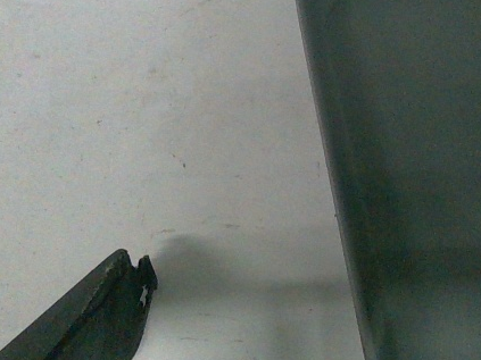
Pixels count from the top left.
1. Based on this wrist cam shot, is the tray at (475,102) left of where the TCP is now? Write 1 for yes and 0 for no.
0
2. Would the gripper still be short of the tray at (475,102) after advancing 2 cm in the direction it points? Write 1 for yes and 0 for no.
1
